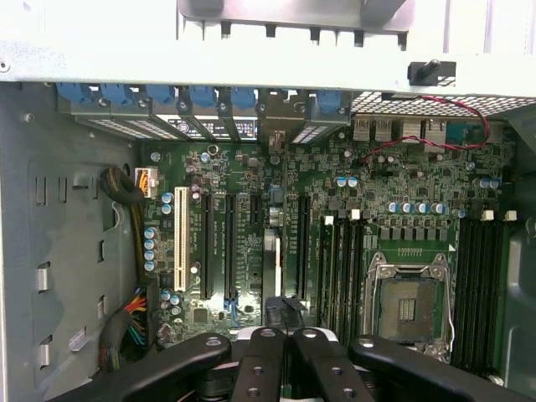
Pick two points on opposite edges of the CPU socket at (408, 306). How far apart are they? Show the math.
Physical span: about 8.0 cm
Endpoints: (363, 305), (450, 307)
Span in pixels = sqrt((450 - 363)^2 + (307 - 305)^2) = 87 px
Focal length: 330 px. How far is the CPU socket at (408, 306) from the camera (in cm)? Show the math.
Distance from the camera = focal length * physical span / span in pixels = 330 * 8.0 / 87 = 30.3 cm
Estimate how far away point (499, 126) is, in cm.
25.6
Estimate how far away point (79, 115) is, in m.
0.170
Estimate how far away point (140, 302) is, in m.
0.255
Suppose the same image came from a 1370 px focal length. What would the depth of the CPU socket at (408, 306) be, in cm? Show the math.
Distance from the camera = focal length * physical span / span in pixels = 1370 * 8.0 / 87 = 126.0 cm
